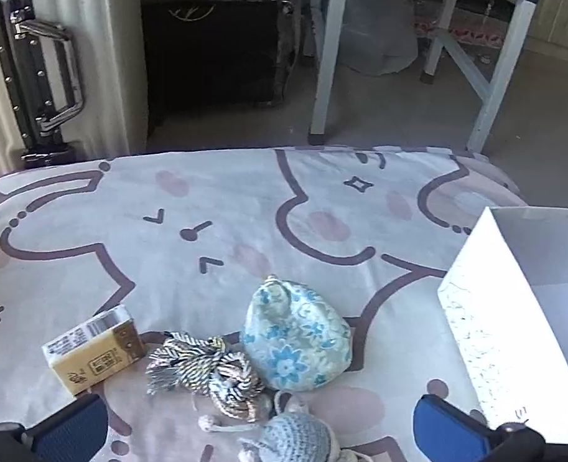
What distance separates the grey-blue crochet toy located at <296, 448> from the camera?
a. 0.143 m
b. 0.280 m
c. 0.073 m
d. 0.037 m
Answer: b.
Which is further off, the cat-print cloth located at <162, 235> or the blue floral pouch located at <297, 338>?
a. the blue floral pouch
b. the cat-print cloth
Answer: b.
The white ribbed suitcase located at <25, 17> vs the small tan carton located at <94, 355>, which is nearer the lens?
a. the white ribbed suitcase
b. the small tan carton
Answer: b.
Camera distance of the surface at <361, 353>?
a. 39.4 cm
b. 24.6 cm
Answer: a.
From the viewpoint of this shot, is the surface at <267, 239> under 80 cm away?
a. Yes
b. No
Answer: a.
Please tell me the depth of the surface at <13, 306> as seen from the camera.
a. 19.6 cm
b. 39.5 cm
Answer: b.
